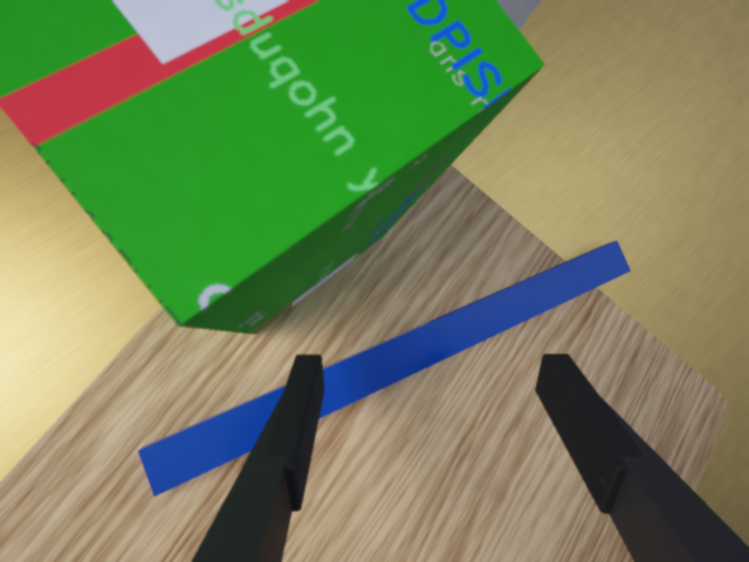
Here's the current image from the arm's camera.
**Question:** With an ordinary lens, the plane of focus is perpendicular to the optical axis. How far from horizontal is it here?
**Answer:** 15 deg.

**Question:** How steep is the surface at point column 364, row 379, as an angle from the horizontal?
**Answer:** 0 deg.

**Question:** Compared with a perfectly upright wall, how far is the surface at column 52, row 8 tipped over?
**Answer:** 90 deg.

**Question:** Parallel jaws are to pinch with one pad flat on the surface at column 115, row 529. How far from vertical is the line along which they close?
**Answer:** 0 deg.

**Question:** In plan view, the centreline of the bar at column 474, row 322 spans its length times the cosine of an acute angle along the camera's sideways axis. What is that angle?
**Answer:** 23 deg.

